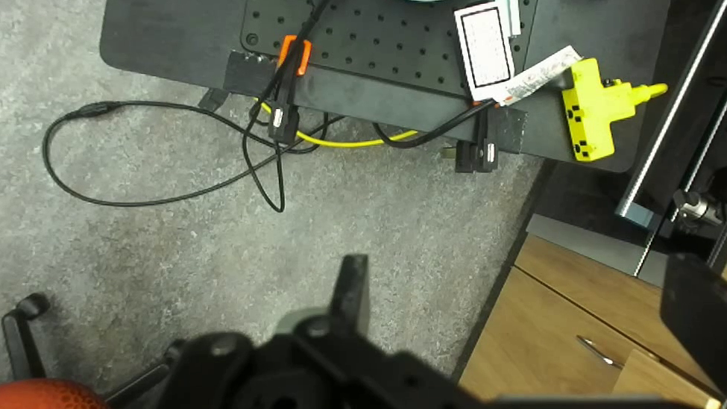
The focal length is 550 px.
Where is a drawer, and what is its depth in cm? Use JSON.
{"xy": [529, 359], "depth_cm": 103.5}
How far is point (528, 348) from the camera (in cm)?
105.5
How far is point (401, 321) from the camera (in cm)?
141.5
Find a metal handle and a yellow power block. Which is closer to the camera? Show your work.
Metal handle: pixel (608, 360), depth ≈ 78.7 cm
Yellow power block: pixel (599, 105), depth ≈ 59.8 cm
Depths: 59.8 < 78.7
Closer: yellow power block
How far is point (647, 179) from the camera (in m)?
0.82
